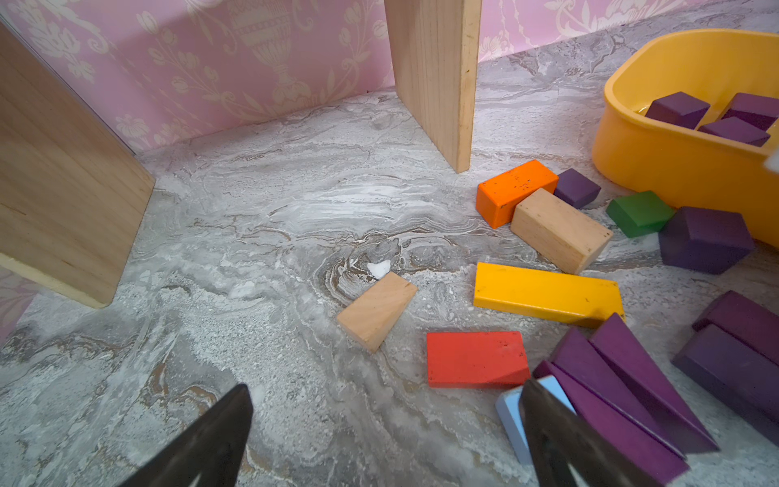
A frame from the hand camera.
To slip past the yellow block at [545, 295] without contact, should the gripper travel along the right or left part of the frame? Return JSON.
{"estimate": "left"}

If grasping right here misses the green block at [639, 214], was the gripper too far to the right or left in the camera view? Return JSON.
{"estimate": "left"}

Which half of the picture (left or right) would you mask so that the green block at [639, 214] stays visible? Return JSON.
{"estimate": "left"}

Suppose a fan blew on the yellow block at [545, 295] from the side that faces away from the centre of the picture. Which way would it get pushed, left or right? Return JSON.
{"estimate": "left"}

